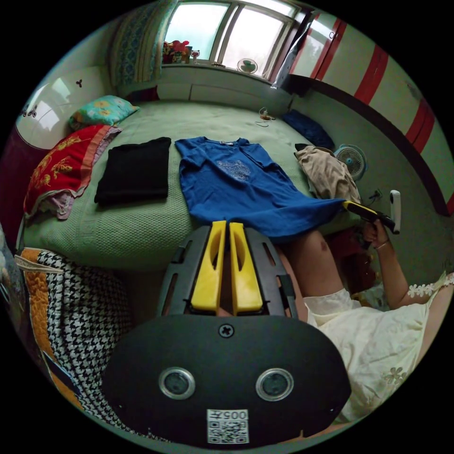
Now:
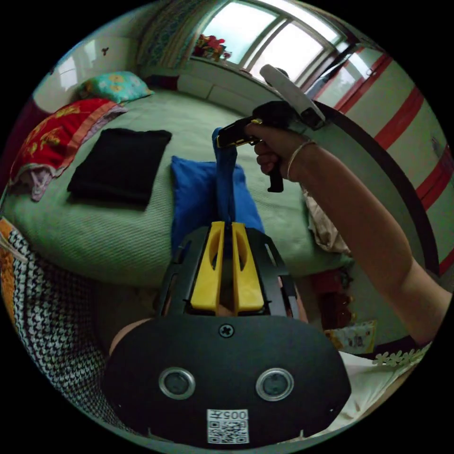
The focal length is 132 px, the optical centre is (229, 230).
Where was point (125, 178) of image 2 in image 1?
[143, 181]
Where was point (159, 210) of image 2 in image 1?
[178, 198]
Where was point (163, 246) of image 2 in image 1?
[187, 224]
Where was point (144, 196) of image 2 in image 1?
[163, 191]
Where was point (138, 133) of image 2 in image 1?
[141, 144]
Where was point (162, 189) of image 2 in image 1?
[176, 182]
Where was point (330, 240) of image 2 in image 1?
[331, 196]
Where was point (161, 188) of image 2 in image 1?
[175, 182]
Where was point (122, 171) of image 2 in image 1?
[139, 176]
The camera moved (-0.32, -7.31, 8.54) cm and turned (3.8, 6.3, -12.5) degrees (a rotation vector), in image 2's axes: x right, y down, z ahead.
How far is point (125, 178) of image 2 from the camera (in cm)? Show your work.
Same point in image 1: (143, 181)
Lens distortion: too large to triangulate
Estimated depth: about 32.4 cm
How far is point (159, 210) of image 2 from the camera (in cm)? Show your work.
Same point in image 1: (178, 198)
Lens distortion: too large to triangulate
Estimated depth: about 36.8 cm
